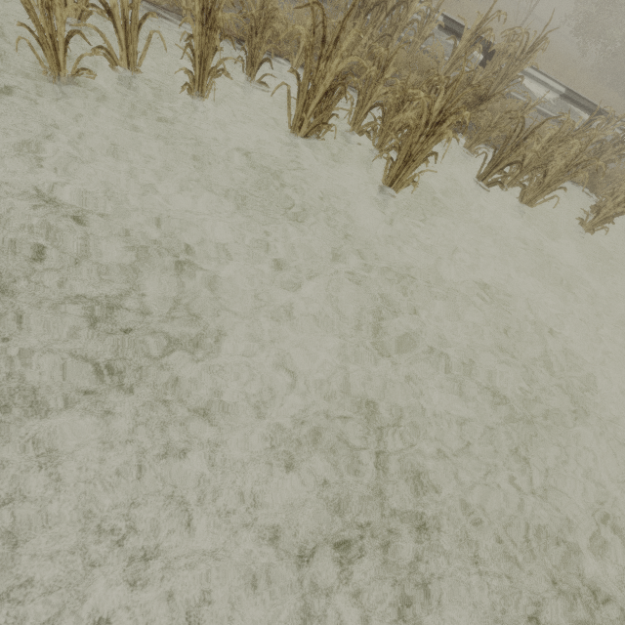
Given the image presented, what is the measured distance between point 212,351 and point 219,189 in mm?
2231

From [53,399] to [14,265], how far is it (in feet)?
4.14

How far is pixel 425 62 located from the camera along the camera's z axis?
6758 mm

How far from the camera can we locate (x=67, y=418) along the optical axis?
2.25 meters

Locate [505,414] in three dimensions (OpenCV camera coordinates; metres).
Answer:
(2.39, 1.27, 3.88)

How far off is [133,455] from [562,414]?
5109 millimetres

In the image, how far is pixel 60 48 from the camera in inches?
130

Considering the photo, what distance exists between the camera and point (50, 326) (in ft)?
8.21

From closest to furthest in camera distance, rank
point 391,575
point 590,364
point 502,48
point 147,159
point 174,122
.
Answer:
point 391,575, point 147,159, point 174,122, point 590,364, point 502,48

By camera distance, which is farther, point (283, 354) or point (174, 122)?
point (174, 122)

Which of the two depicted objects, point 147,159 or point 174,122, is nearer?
point 147,159

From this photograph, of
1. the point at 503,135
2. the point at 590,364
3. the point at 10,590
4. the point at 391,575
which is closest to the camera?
the point at 10,590

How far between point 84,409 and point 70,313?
2.73 feet

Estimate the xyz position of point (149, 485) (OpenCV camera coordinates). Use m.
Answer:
(-1.16, 1.24, 2.23)

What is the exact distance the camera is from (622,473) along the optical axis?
13.4 ft

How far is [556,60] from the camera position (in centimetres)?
2088

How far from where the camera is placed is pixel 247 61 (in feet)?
15.9

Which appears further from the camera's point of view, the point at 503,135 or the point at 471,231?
the point at 503,135

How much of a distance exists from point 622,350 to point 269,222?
6724 mm

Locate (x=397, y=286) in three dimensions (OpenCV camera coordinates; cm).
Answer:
(119, -36, 436)

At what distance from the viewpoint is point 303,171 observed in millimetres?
4906

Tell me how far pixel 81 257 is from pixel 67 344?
2.88ft

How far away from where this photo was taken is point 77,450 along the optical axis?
85.9 inches
